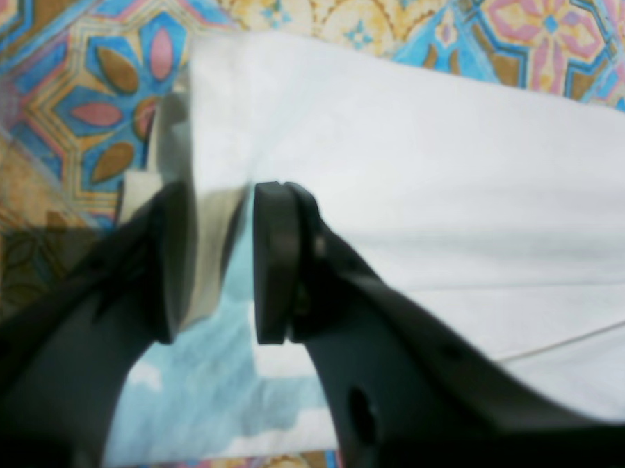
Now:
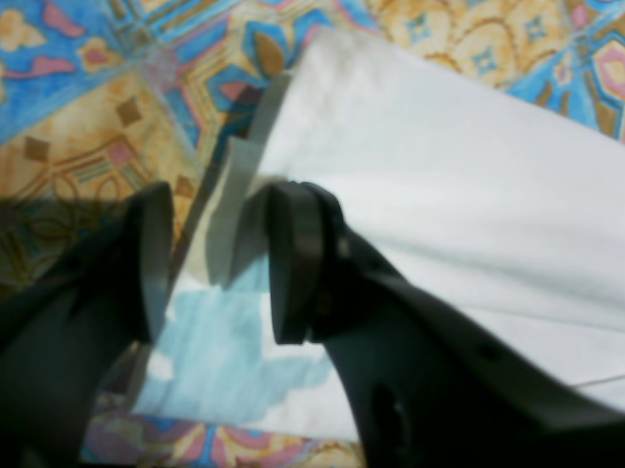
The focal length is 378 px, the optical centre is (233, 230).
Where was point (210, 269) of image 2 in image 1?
hidden
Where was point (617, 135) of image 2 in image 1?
[523, 83]
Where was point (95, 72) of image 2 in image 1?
out of view
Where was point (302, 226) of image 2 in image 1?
moved
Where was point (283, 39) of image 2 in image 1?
[130, 50]
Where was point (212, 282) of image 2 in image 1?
hidden
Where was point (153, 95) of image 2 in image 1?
out of view
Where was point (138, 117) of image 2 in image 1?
out of view
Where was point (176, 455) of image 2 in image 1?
out of view
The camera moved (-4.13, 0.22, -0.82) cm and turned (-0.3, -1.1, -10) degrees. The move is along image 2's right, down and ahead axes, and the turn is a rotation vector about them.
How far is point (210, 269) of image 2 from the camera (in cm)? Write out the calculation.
Match in image 1: hidden, so can't triangulate
Estimated depth ≈ 13.3 cm
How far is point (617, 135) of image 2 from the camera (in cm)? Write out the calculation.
Match in image 1: (523, 83)
Lens distortion: too large to triangulate
Estimated depth ≈ 18.7 cm
